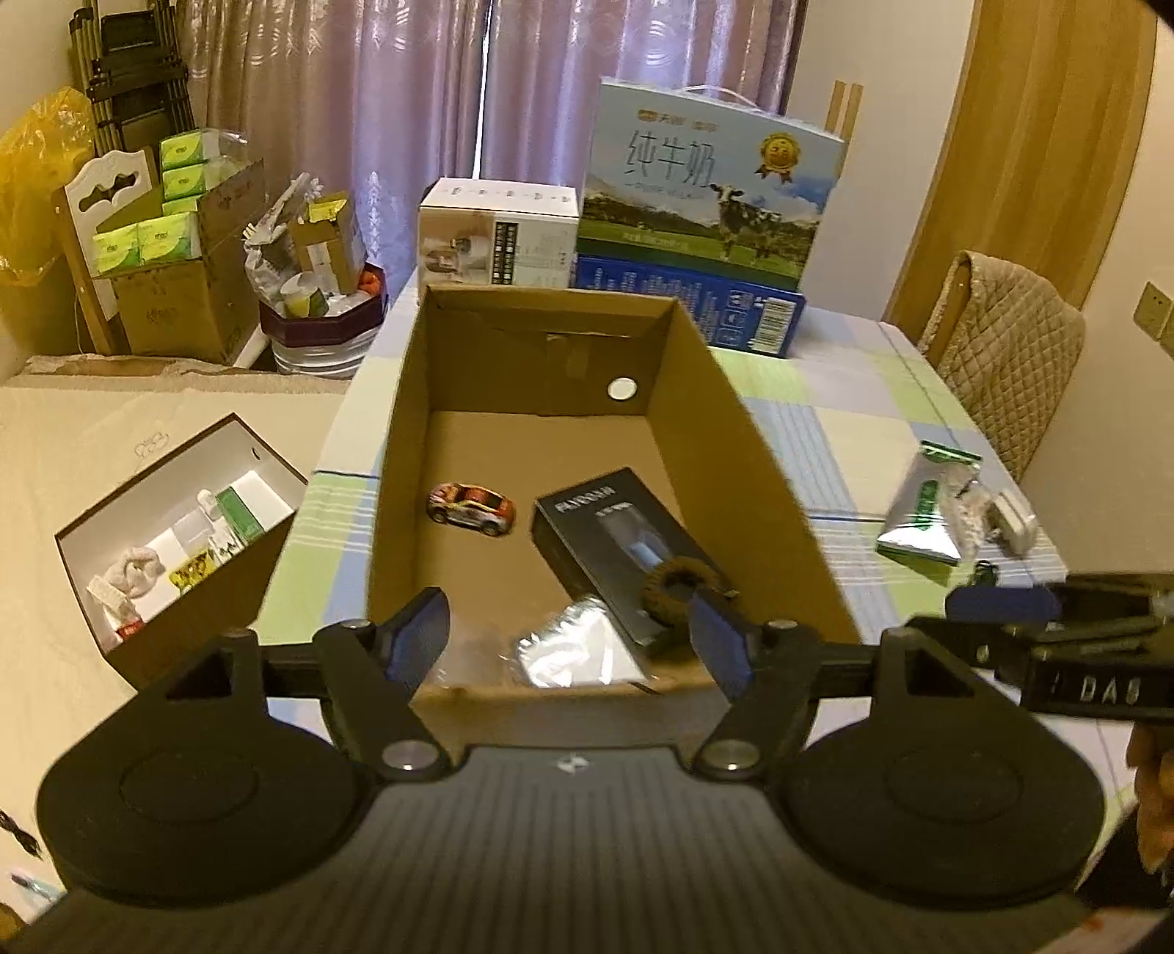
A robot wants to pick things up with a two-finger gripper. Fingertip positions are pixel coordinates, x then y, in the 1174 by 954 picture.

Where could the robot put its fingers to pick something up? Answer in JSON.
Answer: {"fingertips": [[459, 545], [476, 484]]}

